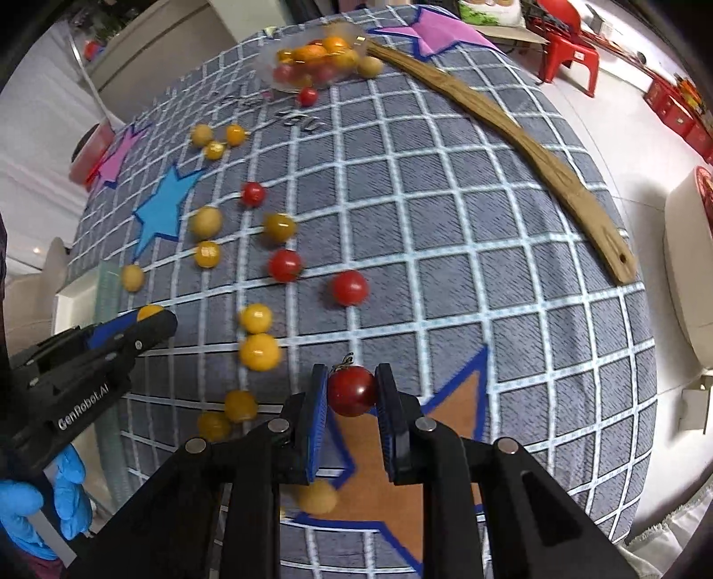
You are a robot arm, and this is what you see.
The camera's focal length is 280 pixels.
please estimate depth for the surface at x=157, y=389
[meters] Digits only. 0.188
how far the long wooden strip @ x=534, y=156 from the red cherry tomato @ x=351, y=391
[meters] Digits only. 0.205
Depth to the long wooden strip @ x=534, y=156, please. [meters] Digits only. 0.149
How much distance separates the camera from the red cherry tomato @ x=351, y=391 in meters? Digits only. 0.104
